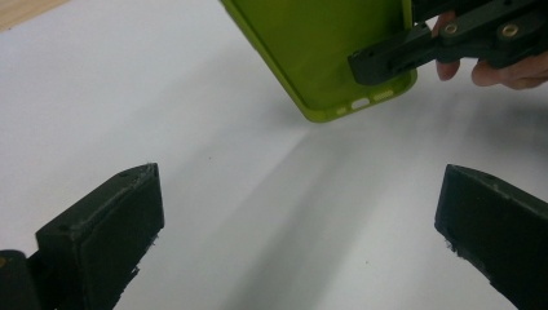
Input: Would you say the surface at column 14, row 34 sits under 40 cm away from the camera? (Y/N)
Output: Y
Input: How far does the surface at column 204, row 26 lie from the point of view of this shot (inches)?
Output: Estimated at 11.1 in.
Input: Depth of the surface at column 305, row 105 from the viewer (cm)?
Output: 19.9 cm.
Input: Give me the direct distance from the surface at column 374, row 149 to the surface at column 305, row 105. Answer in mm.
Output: Just about 65 mm.
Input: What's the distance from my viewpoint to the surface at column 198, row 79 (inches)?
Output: The surface at column 198, row 79 sits about 9.6 in away.
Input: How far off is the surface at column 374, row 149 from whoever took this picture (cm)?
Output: Approximately 21.7 cm.
